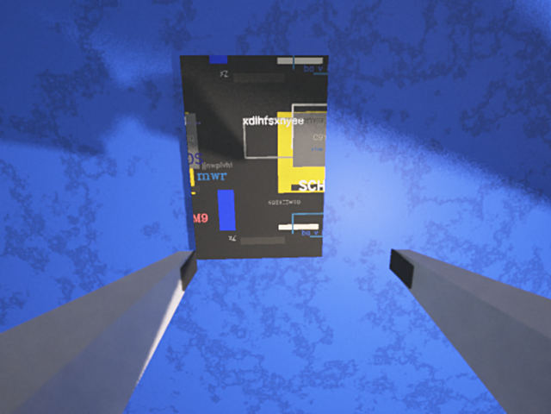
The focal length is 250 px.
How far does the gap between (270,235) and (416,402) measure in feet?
1.15

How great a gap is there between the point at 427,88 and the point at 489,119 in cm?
8.4

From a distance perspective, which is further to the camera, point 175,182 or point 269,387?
point 269,387

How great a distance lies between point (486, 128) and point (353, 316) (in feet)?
0.93

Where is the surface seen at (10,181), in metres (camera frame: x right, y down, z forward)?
(-0.304, -0.029, 0.290)

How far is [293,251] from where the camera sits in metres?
0.29

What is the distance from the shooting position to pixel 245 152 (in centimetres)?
26.7

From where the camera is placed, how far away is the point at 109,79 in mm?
270

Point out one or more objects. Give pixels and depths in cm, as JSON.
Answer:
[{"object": "book", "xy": [256, 153], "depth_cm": 26.8}]

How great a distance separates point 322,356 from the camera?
357 millimetres

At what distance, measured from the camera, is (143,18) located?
25.9 centimetres

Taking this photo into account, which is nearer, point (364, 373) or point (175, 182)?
point (175, 182)

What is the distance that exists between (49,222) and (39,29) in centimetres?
20.5

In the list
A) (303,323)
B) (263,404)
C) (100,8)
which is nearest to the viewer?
(100,8)

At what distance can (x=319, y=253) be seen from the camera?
29.5 cm

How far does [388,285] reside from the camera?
335mm

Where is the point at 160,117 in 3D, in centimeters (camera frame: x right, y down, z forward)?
(-12.7, -9.9, 28.0)

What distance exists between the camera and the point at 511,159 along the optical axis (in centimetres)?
30.4
